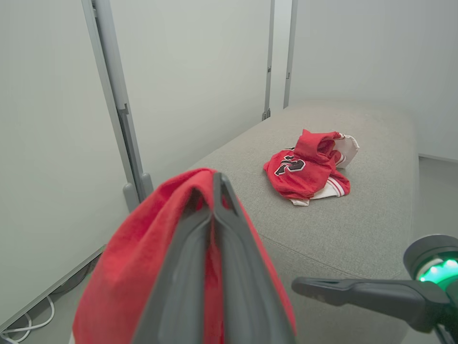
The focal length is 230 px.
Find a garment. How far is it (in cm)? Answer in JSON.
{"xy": [306, 179], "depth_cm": 47.2}
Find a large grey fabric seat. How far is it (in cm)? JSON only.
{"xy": [336, 239], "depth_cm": 40.4}
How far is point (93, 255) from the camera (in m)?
0.758
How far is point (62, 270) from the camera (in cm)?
67.6
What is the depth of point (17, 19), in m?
0.464
